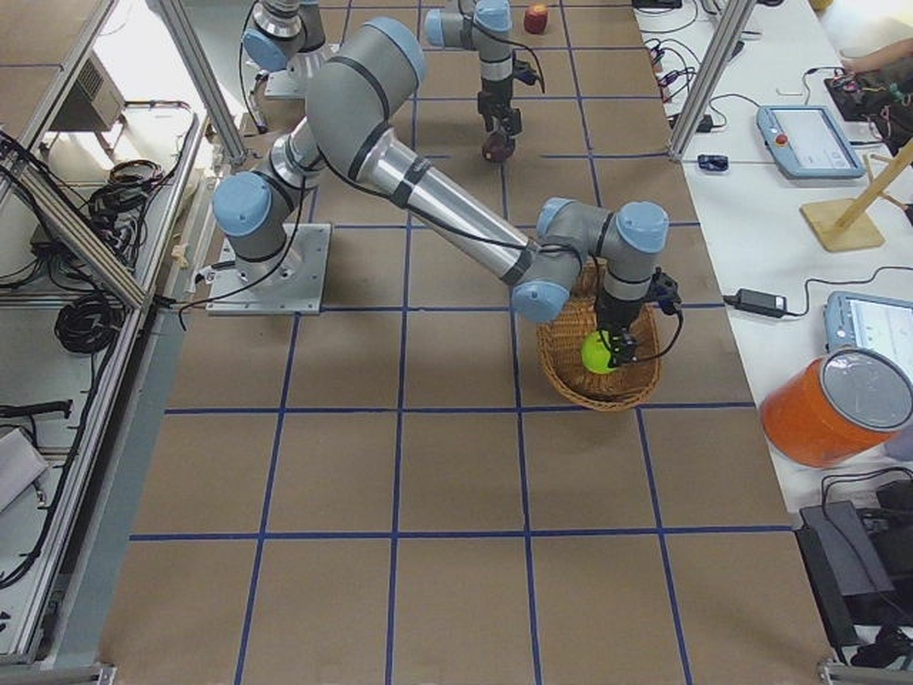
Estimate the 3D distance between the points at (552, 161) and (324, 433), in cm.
91.7
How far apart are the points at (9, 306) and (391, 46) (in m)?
2.008
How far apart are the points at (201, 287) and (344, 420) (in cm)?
48.2
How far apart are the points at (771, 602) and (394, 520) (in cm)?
65.6
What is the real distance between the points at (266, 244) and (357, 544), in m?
0.618
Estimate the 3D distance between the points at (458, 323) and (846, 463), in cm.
84.5
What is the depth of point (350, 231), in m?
1.299
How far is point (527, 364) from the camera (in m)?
1.115
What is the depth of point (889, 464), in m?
1.074
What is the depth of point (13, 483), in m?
1.600
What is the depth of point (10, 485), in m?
1.597
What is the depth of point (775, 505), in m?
0.967
